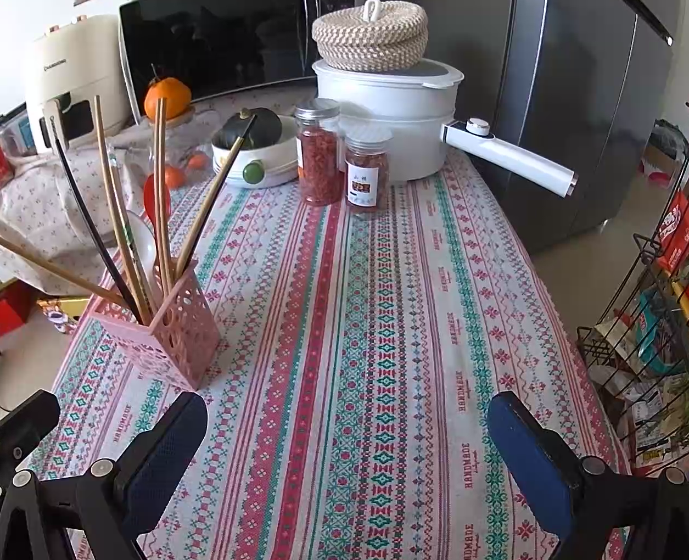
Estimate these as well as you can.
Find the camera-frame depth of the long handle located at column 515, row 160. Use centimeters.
Roughly 40.5 centimeters.
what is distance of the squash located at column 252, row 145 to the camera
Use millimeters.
471 millimeters from the camera.
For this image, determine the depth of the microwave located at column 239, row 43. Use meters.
Estimated at 0.494 meters.
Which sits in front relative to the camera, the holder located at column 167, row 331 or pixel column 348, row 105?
Pretty sure it's the holder located at column 167, row 331.
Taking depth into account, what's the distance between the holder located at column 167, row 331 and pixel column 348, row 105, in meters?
That's roughly 0.370 meters.
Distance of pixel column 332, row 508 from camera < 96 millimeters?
No
